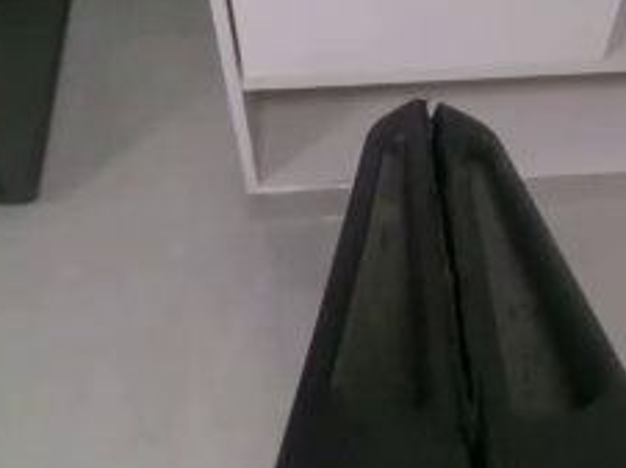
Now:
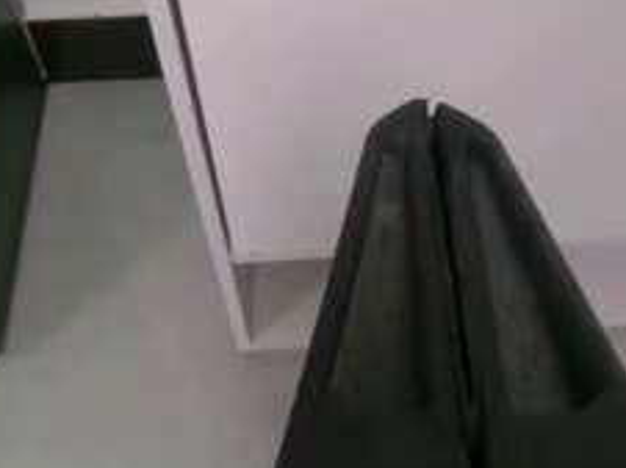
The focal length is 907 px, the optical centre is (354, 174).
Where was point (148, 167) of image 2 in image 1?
[168, 49]
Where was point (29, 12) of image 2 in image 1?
out of view
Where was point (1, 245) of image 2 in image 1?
[38, 105]
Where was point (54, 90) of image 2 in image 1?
out of view
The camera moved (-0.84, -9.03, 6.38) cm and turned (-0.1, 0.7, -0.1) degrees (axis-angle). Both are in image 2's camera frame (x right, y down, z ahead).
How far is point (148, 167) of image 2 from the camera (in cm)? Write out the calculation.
Match in image 1: (168, 49)
Lens distortion: small
Corrected for the turn = (168, 49) rotated by (0.1, -0.7, 0.1) degrees = (157, 47)
Disparity in y = 47 - 167 = -120 px
Pixels from centre = 47 - 174 = -127 px
Depth = (focal length × move down - pixels from centre × move ahead) / disparity = (907 × (-9.03) - (-127) × 6.38) / (-120) = (-8190.21 - (-810.26)) / (-120) = -7379.95 / (-120) = 61.5 cm
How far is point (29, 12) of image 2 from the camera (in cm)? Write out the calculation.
Match in image 1: out of view, so can't triangulate
Estimated depth ≈ 60.0 cm
